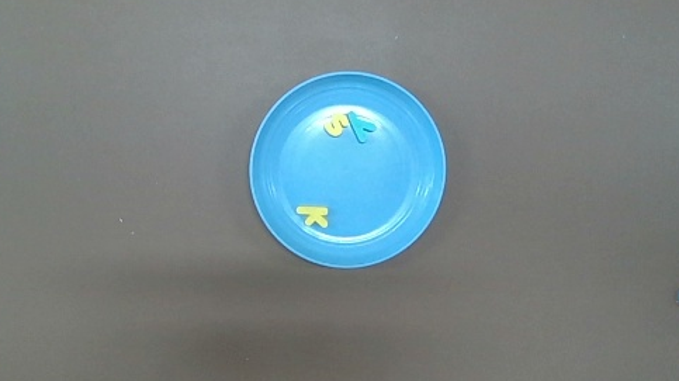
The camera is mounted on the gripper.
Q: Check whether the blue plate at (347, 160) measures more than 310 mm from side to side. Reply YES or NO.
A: NO.
